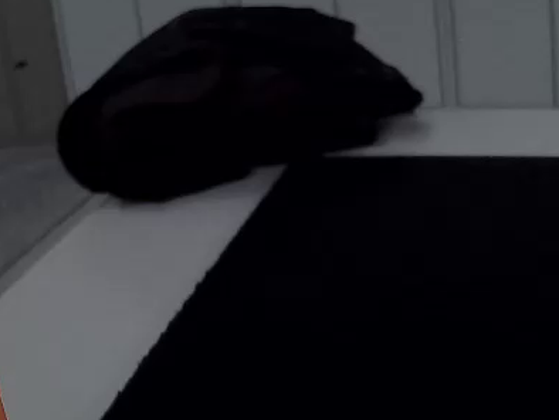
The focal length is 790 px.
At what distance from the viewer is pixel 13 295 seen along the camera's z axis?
69.9 centimetres

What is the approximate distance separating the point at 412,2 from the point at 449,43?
9.96 inches

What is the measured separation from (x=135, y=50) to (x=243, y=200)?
303mm

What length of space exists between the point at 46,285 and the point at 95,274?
50 millimetres

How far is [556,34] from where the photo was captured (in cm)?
328.8

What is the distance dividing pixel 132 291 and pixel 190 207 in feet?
0.638

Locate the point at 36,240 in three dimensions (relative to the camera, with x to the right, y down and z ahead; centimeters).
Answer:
(-93.6, 11.0, 287.5)

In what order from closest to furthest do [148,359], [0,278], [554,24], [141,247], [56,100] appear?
1. [148,359]
2. [141,247]
3. [0,278]
4. [554,24]
5. [56,100]

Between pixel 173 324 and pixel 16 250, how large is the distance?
2.397m

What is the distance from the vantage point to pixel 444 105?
3.554m

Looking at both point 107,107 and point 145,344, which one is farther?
point 107,107

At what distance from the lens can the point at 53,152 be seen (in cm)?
399.6

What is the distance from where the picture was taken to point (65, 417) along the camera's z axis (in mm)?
508

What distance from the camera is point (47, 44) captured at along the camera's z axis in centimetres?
388.0

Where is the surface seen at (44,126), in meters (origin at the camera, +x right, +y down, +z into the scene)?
(-1.286, -0.462, 4.085)

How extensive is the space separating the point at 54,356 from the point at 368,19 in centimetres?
312.6

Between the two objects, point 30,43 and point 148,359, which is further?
point 30,43

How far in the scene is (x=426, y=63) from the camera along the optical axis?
3.514 meters

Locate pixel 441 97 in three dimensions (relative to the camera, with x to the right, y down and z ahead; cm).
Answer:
(75.0, -52.7, 354.2)

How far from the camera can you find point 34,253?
276.7 cm

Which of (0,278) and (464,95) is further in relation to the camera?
(464,95)

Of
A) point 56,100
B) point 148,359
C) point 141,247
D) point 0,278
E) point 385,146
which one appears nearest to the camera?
point 148,359

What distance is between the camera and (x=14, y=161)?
3973 millimetres
